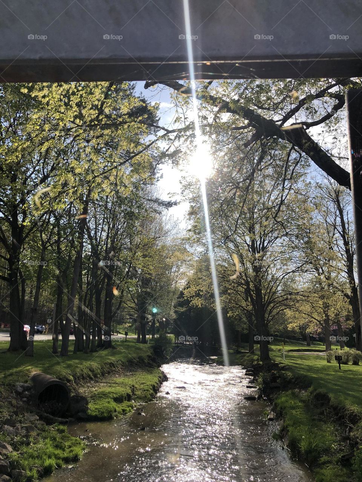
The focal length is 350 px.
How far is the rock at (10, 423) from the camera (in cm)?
913.3
